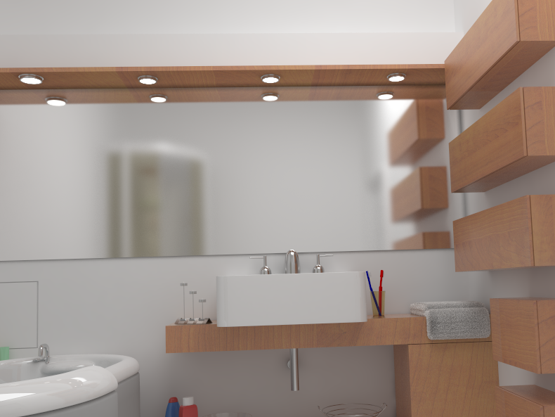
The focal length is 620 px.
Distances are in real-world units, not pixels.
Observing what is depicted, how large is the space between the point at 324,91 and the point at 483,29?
1021 mm

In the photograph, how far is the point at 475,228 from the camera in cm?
264

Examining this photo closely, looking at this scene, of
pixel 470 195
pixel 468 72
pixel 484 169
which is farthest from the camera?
pixel 470 195

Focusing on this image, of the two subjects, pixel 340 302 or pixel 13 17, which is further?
pixel 13 17

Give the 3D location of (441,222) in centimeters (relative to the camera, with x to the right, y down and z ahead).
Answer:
(87, 7, 326)

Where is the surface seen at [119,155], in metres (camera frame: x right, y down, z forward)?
(-0.82, -0.27, 3.28)

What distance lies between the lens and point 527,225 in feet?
6.92

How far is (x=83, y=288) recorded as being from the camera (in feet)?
10.5

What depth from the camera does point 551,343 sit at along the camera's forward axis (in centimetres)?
205

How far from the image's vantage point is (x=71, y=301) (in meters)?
3.19

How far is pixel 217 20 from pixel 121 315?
1.63 m

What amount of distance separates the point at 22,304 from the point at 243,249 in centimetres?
114

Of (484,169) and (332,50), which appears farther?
(332,50)

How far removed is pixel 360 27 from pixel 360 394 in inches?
76.8

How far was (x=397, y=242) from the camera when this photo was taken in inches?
128

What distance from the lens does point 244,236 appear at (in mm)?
3238

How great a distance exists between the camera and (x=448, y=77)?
300cm

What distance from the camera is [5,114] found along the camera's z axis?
3297 mm

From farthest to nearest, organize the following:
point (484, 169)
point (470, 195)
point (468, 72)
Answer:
point (470, 195) > point (468, 72) > point (484, 169)

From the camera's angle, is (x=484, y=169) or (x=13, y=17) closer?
(x=484, y=169)

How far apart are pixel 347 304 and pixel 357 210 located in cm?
73

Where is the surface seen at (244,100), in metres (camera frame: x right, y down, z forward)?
(-0.18, -0.57, 3.33)

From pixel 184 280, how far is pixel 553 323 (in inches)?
71.9
